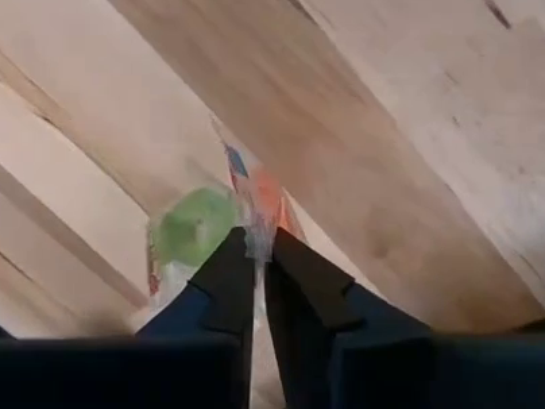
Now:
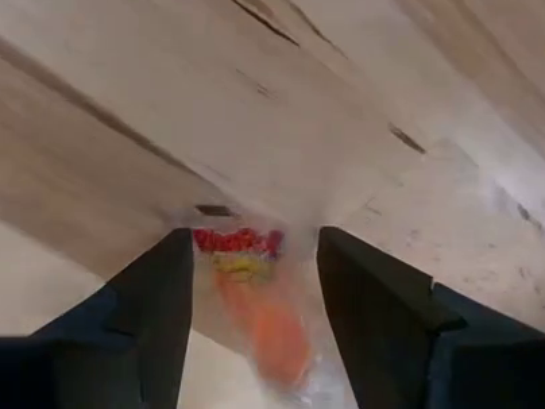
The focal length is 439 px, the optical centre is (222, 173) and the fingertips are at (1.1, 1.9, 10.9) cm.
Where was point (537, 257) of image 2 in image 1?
out of view
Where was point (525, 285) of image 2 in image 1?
out of view
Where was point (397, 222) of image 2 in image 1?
[470, 96]
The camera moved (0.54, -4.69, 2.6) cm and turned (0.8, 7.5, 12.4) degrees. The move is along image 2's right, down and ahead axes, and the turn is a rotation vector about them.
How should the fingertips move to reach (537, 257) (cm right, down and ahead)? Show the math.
Match in image 1: out of view, so can't triangulate
Depth ≈ 11.7 cm
Right of the camera = (x - centre x) × depth / focal length = (537 - 222) × 11.7 / 439 = 8.4 cm
Down from the camera = (y - centre y) × depth / focal length = (257 - 173) × 11.7 / 439 = 2.2 cm
From the fingertips = (right, down, depth) - fingertips = (8.4, 2.2, 11.7) - (1.1, 1.9, 10.9) = (7.3, 0.3, 0.8) cm
Between the fingers? no
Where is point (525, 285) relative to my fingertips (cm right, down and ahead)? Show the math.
Match in image 1: out of view, so can't triangulate
Depth ≈ 12.2 cm
Right of the camera = (x - centre x) × depth / focal length = (525 - 222) × 12.2 / 439 = 8.4 cm
Down from the camera = (y - centre y) × depth / focal length = (285 - 173) × 12.2 / 439 = 3.1 cm
From the fingertips = (right, down, depth) - fingertips = (8.4, 3.1, 12.2) - (1.1, 1.9, 10.9) = (7.3, 1.2, 1.3) cm
Between the fingers? no
